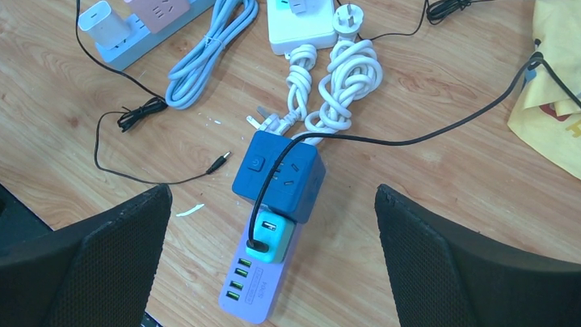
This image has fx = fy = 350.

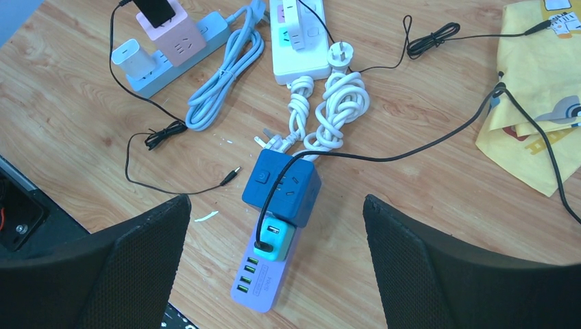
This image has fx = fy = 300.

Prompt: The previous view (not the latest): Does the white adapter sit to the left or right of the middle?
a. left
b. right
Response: a

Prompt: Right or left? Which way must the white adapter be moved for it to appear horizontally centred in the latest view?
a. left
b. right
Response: b

